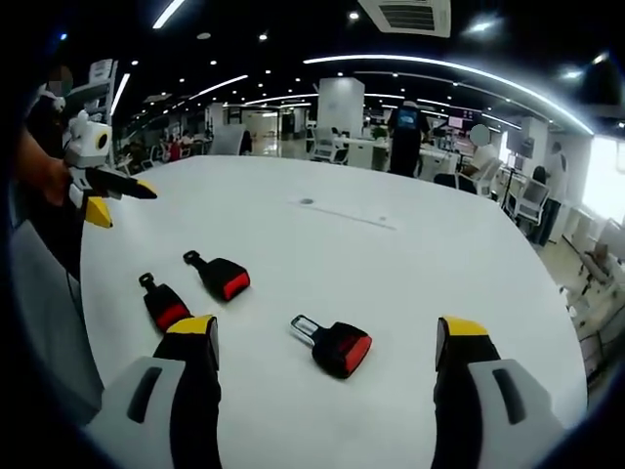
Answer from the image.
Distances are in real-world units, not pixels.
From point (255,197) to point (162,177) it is 843 millimetres.
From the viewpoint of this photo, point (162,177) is 951 millimetres away.
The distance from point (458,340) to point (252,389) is 180 millimetres.
